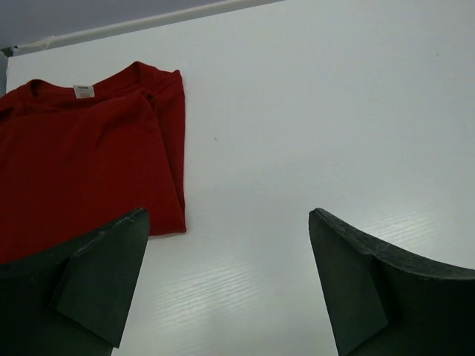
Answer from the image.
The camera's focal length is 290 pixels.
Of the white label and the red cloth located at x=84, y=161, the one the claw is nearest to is the red cloth.
